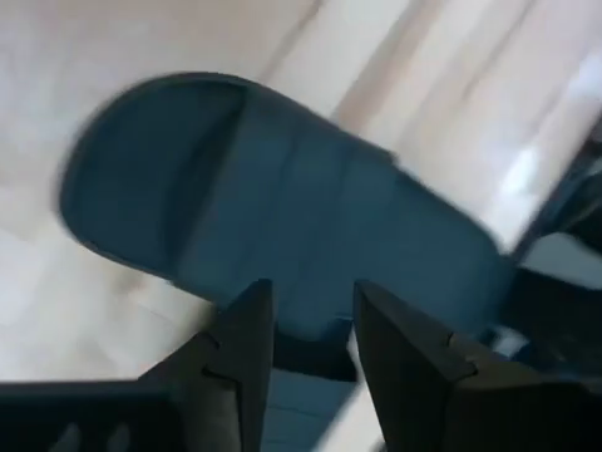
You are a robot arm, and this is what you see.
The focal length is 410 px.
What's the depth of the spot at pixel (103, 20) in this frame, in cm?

19.8 centimeters

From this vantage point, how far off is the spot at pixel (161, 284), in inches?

9.2 inches

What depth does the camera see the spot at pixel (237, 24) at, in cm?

22.2 centimeters

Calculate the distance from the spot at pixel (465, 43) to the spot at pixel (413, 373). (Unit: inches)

10.5 inches

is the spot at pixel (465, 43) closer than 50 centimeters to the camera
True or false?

True

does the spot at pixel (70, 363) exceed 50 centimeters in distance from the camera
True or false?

False

